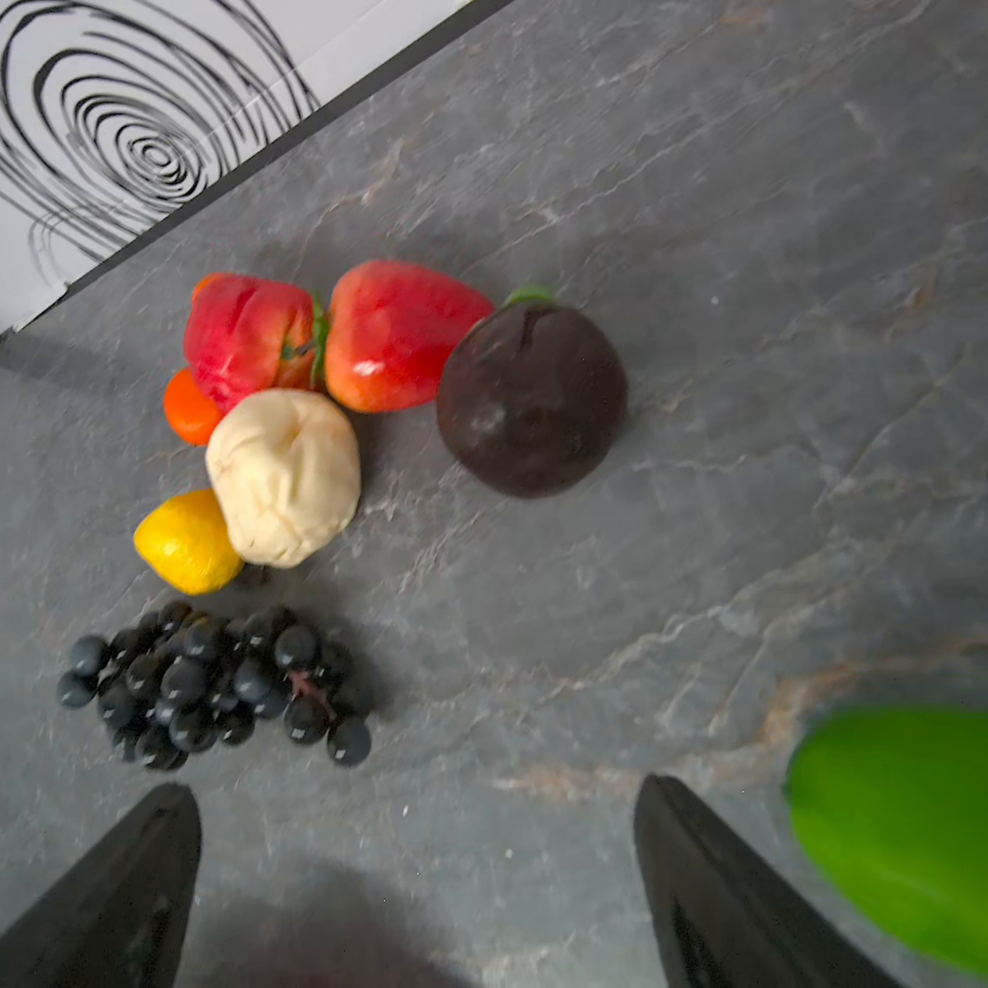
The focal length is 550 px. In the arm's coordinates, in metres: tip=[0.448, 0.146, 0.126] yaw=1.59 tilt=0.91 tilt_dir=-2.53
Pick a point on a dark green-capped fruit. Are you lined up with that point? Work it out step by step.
Dark green-capped fruit: at (533, 393)
Spot straight below the gripper: (617, 732)
Gap right in the picture ≈ 0.000 m
Gap up in the picture ≈ 0.094 m
Picture right, in the arm's axes = (cos(yaw), sin(yaw)) = (cos(1.59), sin(1.59)) = (-0.019, 1.000)
Picture up, in the arm's axes = (-sin(yaw), cos(yaw)) = (-1.000, -0.019)
Move = gap right × picture right + gap up × picture up = 0.000 × (-0.019, 1.000) + 0.094 × (-1.000, -0.019) = (-0.094, -0.002) m
Target = tip + move = (0.448, 0.146) + (-0.094, -0.002) = (0.354, 0.144) m
Distance to move = √((-0.094)² + (-0.002)²) = 0.094 m
Lined up (within 0.02 m)? 0.094 ≥ 0.02, so no
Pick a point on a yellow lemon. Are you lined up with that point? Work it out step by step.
Yellow lemon: at (182, 537)
Spot straight below the gripper: (617, 732)
Gap right in the picture ≈ -0.191 m
Gap up in the picture ≈ 0.073 m
Picture right, in the arm's axes = (cos(yaw), sin(yaw)) = (cos(1.59), sin(1.59)) = (-0.019, 1.000)
Picture up, in the arm's axes = (-sin(yaw), cos(yaw)) = (-1.000, -0.019)
Move = gap right × picture right + gap up × picture up = -0.191 × (-0.019, 1.000) + 0.073 × (-1.000, -0.019) = (-0.069, -0.192) m
Target = tip + move = (0.448, 0.146) + (-0.069, -0.192) = (0.379, -0.046) m
Distance to move = √((-0.069)² + (-0.192)²) = 0.204 m
Lined up (within 0.02 m)? 0.204 ≥ 0.02, so no
